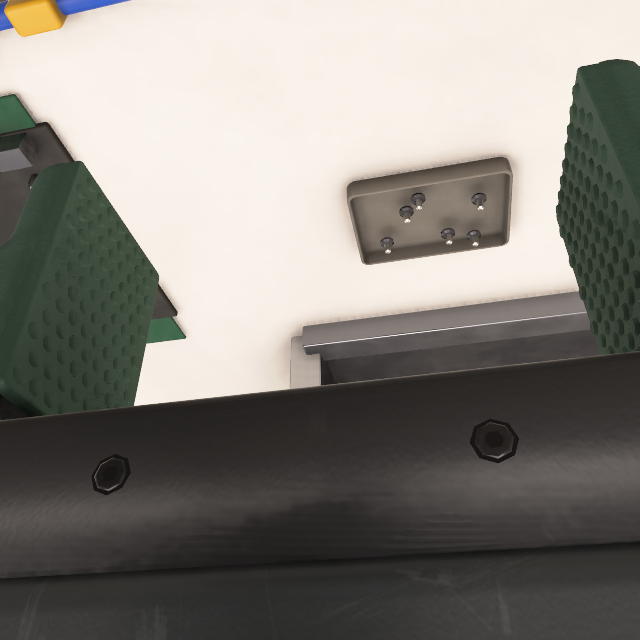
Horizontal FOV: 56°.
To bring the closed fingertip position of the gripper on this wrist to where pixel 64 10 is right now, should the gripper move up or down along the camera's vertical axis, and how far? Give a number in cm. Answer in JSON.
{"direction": "up", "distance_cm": 18.9}

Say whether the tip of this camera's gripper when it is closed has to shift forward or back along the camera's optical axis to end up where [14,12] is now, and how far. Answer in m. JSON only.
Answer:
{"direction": "forward", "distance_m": 0.283}

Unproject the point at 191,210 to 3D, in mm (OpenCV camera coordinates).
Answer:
(-128, -109, 597)

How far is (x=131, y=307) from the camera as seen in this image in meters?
0.134

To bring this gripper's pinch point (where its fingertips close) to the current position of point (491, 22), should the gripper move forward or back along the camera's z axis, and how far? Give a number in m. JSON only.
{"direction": "forward", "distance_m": 0.316}

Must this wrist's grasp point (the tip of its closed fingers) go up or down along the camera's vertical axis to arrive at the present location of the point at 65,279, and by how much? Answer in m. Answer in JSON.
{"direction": "down", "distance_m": 0.021}

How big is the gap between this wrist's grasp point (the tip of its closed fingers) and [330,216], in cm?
48.2

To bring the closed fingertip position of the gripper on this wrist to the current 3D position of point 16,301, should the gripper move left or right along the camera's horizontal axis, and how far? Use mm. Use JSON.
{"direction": "left", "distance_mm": 53}

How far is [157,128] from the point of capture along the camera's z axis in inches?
20.42

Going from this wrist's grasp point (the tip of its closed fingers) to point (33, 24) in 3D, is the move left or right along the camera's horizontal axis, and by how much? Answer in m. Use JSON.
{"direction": "left", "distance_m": 0.202}

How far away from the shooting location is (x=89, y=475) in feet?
0.230

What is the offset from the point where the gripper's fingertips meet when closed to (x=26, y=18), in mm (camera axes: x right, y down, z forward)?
(-205, -180, 287)

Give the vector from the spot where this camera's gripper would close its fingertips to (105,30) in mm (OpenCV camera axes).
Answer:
(-163, -188, 320)

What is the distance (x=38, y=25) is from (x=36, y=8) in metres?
0.012

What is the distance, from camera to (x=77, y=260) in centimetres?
11.5

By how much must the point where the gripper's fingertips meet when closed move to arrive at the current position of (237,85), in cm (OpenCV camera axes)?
(-6.9, -16.2, 35.7)

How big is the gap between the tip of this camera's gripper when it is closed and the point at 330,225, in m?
0.491

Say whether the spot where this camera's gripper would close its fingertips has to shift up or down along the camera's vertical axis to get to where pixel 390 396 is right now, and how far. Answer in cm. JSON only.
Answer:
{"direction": "down", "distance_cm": 3.7}

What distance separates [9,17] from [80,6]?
4.9 cm

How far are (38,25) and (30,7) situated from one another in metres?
0.012
